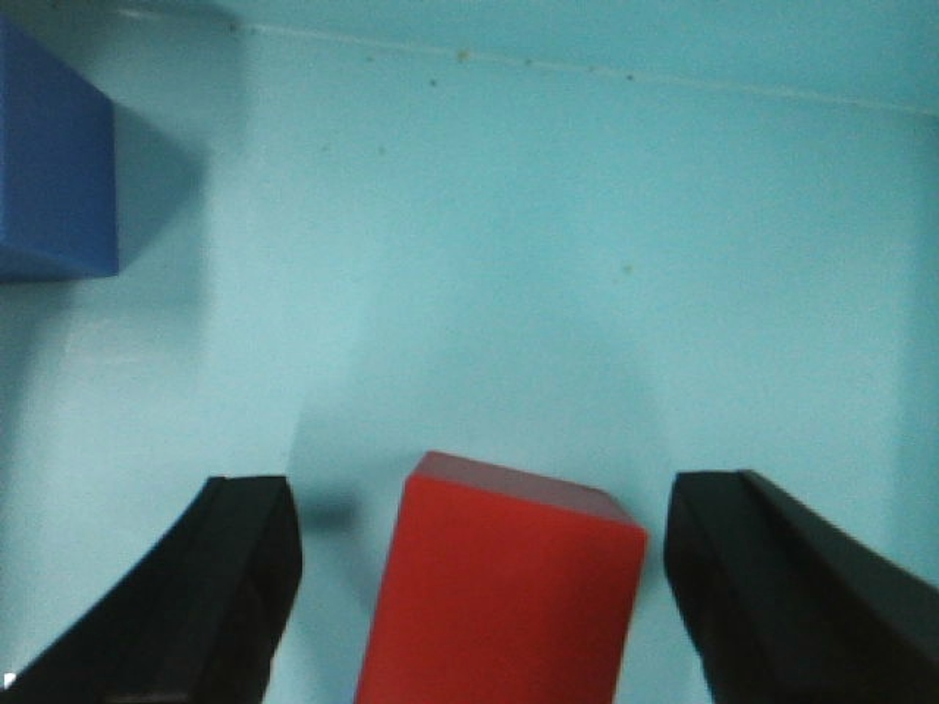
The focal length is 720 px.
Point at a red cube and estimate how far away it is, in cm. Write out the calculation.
Position in the image: (501, 587)
Endpoints: (383, 574), (626, 628)
Size in pixels = √((626 − 383)² + (628 − 574)²) = 249 px
True size ≈ 3.7 cm
Depth = focal length × true size ÷ size in pixels = 720 × 3.7 ÷ 249 = 10.7 cm
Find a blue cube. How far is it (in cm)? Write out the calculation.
Position in the image: (50, 163)
Endpoints: (59, 59), (59, 280)
Size in pixels = 280 − 59 = 221 px
True size ≈ 4.0 cm
Depth = focal length × true size ÷ size in pixels = 720 × 4.0 ÷ 221 = 13.0 cm
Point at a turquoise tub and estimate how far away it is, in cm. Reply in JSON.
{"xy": [512, 222], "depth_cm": 14.7}
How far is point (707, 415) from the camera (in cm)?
14.5
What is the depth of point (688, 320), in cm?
14.7
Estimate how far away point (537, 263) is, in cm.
14.7
